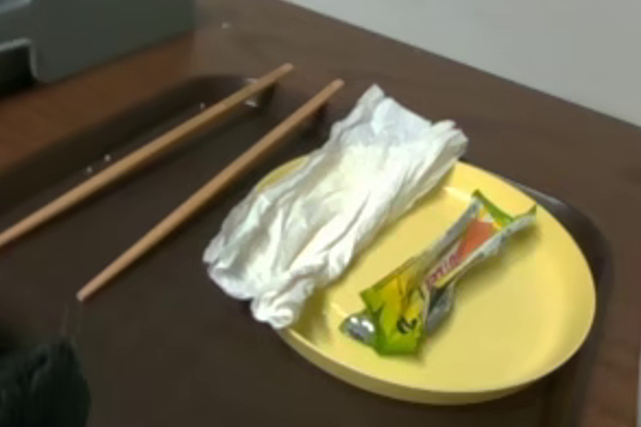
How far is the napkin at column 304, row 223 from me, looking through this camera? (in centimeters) roughly 35.5 cm
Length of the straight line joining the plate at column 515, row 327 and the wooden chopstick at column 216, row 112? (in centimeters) roughly 22.7 cm
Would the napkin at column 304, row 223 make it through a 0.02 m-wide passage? no
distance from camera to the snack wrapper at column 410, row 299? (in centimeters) roughly 33.5 cm
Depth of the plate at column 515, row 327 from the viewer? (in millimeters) roughly 350 mm
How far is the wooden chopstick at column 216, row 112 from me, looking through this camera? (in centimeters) roughly 44.3 cm
